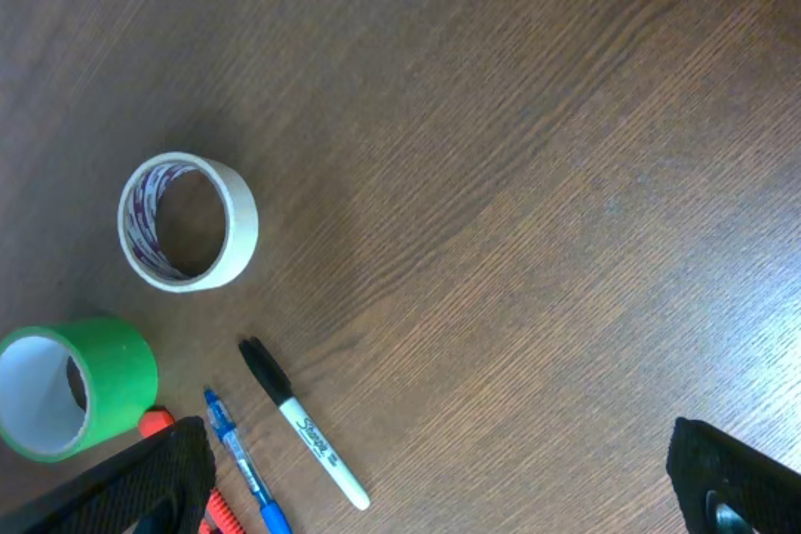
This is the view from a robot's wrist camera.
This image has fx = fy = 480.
**How far are the pincers' tips from the black marker near (304, 423)? (in millimeters)**
Around 250 mm

